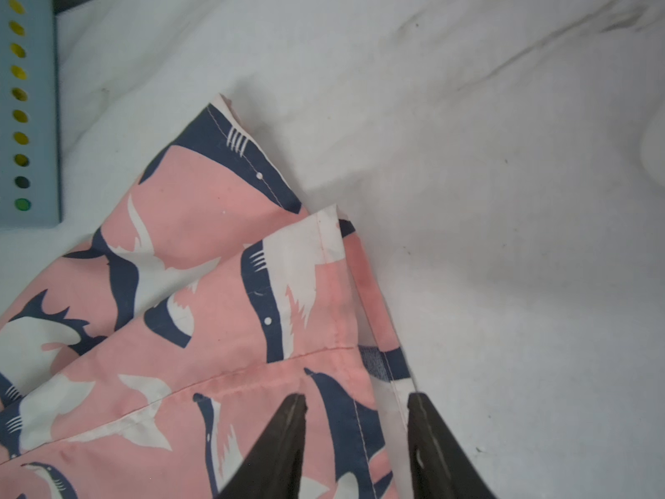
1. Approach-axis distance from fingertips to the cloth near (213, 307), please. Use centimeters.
6.5
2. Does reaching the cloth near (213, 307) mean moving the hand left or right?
left
